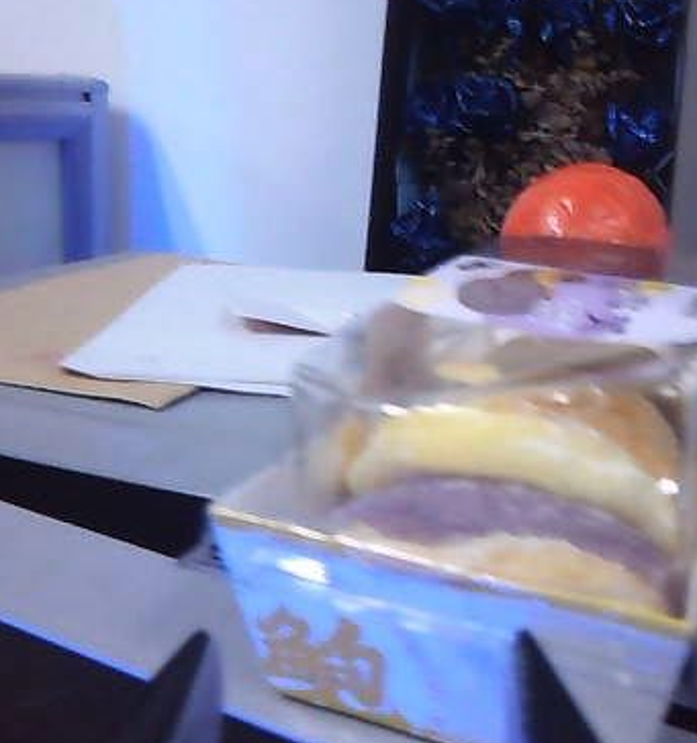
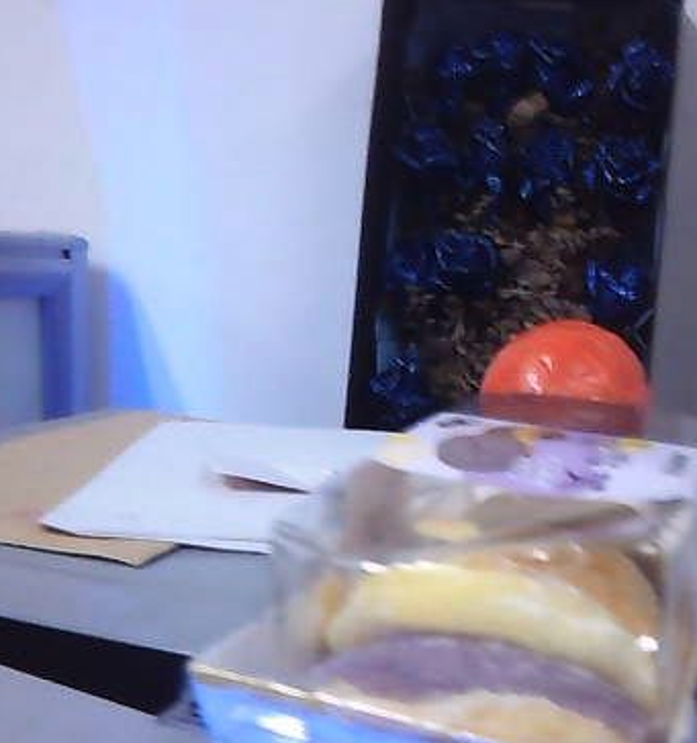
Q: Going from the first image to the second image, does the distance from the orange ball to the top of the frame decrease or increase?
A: Increase
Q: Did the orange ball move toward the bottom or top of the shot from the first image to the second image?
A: Bottom
